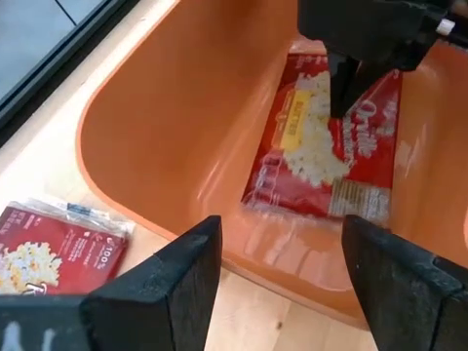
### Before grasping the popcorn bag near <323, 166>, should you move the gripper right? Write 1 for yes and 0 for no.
1

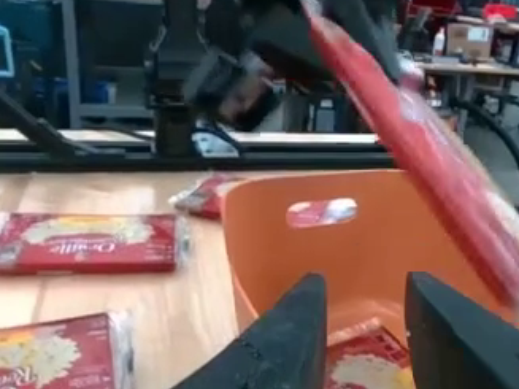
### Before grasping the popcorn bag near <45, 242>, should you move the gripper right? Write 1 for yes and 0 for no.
0

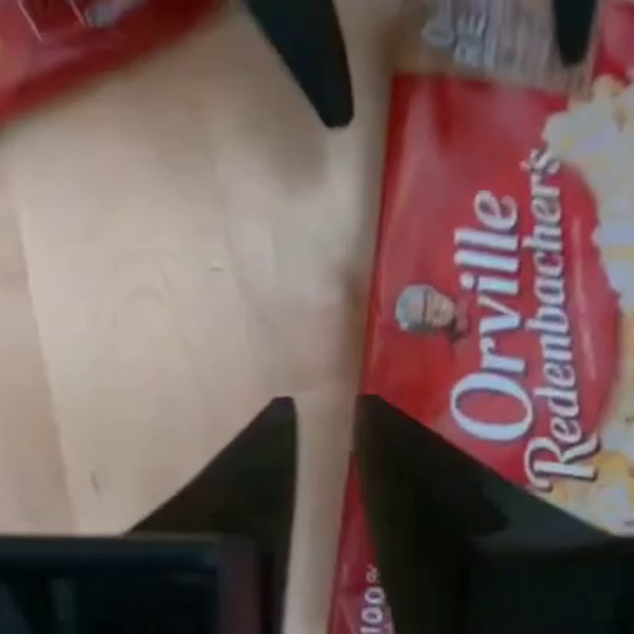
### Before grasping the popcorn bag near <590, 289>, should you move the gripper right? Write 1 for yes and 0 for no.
1

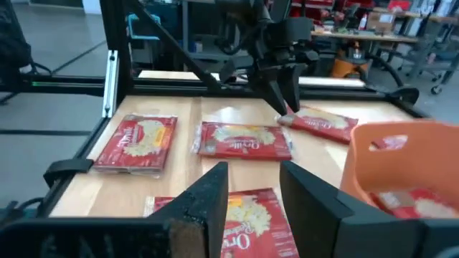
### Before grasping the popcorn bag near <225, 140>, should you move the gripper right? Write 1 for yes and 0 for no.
0

